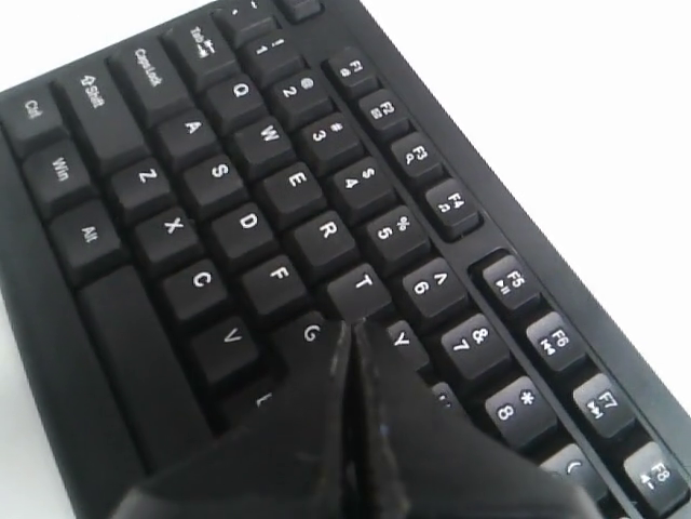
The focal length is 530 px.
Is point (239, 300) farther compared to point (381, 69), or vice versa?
point (381, 69)

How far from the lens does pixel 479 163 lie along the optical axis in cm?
16.5

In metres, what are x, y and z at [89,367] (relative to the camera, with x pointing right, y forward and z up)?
(-0.068, 0.143, -0.034)

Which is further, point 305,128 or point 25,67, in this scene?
point 25,67

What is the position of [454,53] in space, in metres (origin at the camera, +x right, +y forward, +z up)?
(0.042, 0.208, 0.071)

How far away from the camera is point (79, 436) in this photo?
137 mm

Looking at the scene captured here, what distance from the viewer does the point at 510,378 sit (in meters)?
0.14

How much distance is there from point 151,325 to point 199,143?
0.06 m

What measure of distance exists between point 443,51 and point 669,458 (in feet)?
0.50

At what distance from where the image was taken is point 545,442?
5.30 inches

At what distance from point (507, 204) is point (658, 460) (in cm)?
7.6

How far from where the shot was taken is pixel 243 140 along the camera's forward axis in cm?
16.5

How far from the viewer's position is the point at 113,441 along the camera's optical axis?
13.6cm

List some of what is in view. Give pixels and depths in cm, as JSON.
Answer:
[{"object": "keyboard", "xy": [215, 183], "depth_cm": 15.9}]

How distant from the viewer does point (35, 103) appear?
0.17m

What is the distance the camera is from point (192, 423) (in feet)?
0.44

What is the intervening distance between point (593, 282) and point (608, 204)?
30mm

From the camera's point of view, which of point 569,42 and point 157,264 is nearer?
point 157,264
